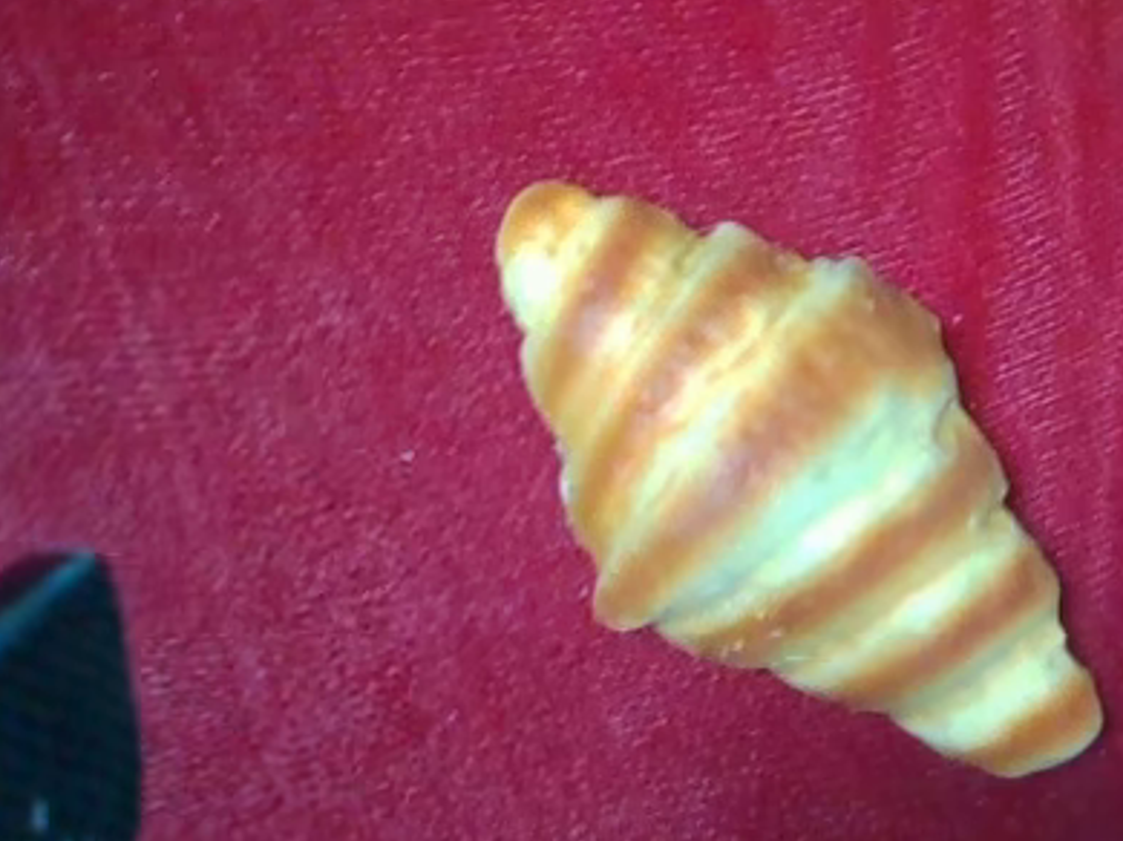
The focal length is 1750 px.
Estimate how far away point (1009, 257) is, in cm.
38.6
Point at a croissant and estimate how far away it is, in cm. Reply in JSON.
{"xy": [781, 491], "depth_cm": 32.1}
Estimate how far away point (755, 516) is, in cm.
32.1
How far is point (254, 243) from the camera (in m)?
0.359
